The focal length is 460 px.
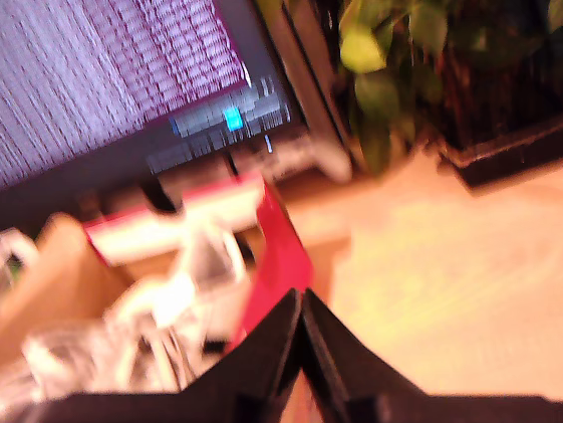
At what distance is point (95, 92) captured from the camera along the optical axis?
0.477m

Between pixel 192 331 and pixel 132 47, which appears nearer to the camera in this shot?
pixel 192 331

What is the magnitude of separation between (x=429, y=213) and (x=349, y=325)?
0.468 feet

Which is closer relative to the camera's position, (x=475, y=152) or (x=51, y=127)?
(x=475, y=152)

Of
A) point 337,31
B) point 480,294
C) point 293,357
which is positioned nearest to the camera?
point 293,357

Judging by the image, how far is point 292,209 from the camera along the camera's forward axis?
56.4 cm

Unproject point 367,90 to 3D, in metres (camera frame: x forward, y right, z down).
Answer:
(0.413, 0.079, -0.110)

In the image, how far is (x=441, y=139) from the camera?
1.531ft

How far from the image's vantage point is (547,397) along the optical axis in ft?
0.812

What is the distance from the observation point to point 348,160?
566 millimetres

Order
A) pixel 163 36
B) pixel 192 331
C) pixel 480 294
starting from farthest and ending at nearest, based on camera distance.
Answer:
pixel 163 36, pixel 480 294, pixel 192 331

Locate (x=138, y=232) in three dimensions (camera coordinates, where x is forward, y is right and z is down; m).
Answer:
(0.418, -0.129, 0.019)

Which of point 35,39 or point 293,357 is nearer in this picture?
point 293,357

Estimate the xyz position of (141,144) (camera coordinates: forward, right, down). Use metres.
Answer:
(0.498, -0.152, -0.073)

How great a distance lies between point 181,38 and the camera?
0.433m

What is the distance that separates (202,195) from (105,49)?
0.180 m

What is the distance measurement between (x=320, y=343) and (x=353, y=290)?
30.0cm

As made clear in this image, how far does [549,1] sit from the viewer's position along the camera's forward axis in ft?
1.172

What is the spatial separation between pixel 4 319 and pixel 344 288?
27.7cm

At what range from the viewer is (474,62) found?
0.398 m

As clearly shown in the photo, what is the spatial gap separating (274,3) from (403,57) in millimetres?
132

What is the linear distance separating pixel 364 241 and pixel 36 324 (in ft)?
0.970

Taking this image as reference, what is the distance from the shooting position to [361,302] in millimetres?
372
